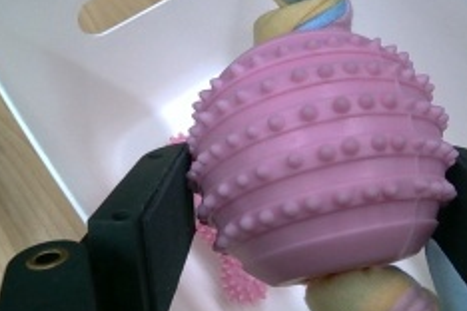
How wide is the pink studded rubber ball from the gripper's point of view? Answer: 5.3 cm
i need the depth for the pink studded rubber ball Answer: 7.6 cm
